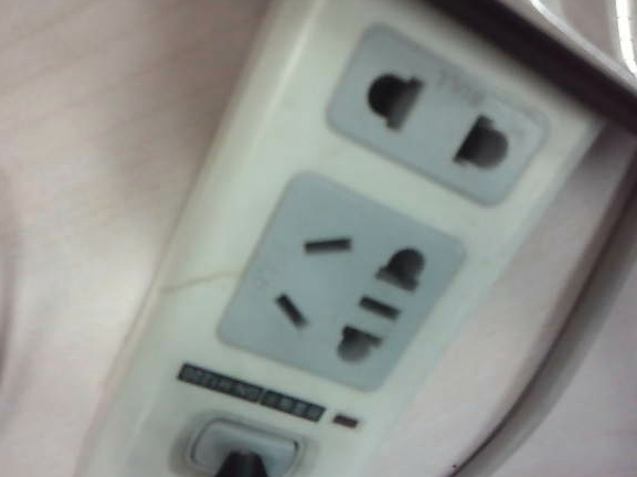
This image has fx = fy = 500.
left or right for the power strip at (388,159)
Relative to my fingers, the power strip at (388,159) is on my right.

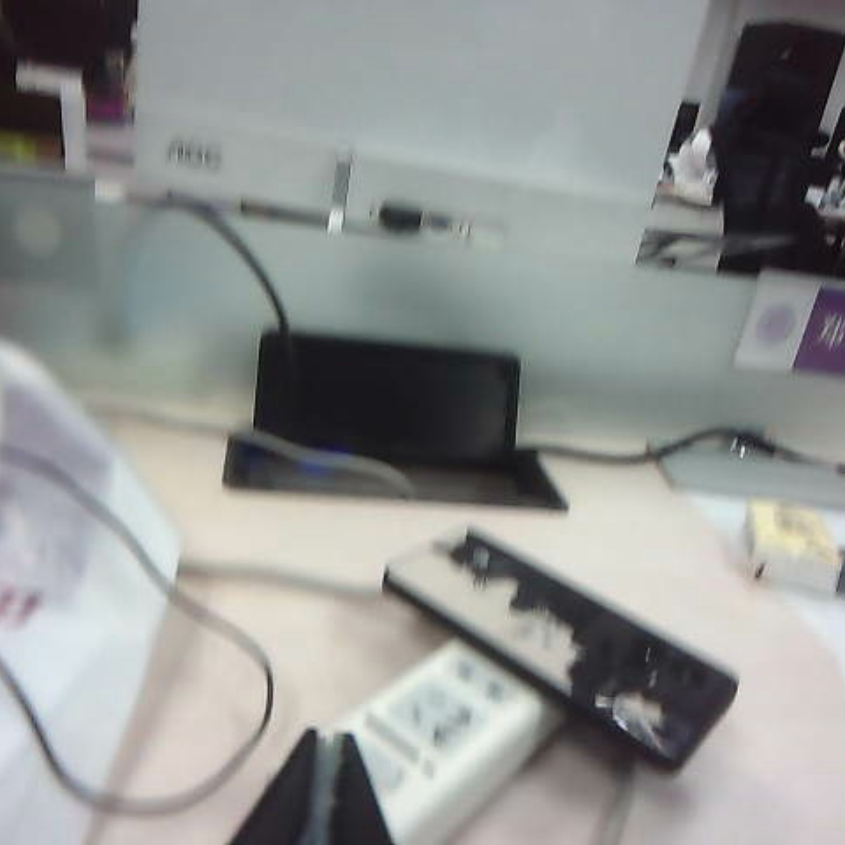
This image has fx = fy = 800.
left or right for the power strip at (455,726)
Relative to my fingers, the power strip at (455,726) is on my right.

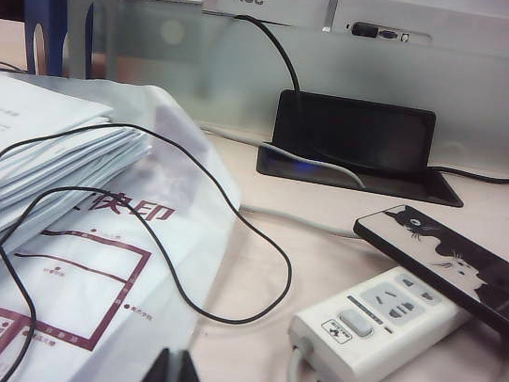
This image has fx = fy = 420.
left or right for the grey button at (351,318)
Relative to my fingers, the grey button at (351,318) is on my right.

